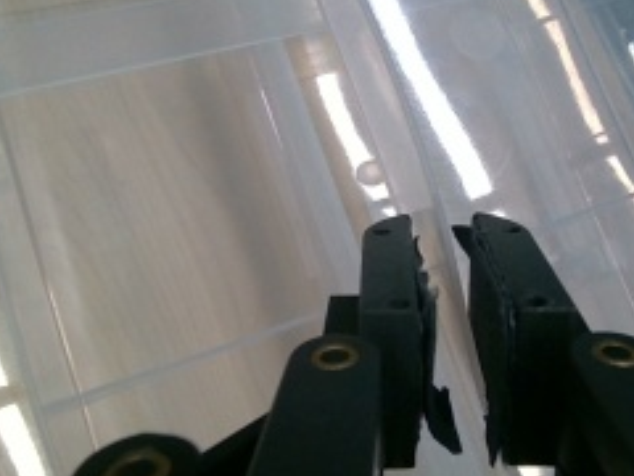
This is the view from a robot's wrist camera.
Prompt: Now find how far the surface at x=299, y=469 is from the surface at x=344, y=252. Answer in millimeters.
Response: Measured in 3D, the distance from the surface at x=344, y=252 to the surface at x=299, y=469 is 230 millimeters.

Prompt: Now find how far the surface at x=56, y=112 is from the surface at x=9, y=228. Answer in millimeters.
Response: Measured in 3D, the distance from the surface at x=9, y=228 to the surface at x=56, y=112 is 58 millimeters.

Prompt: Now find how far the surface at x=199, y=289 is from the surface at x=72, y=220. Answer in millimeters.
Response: Measured in 3D, the distance from the surface at x=72, y=220 to the surface at x=199, y=289 is 64 millimeters.

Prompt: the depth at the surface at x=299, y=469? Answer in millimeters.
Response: In camera coordinates, the surface at x=299, y=469 has a depth of 55 millimeters.

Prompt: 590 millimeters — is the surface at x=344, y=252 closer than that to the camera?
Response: yes

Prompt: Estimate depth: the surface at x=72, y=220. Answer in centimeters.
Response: From the lens, the surface at x=72, y=220 is about 27.4 centimeters away.

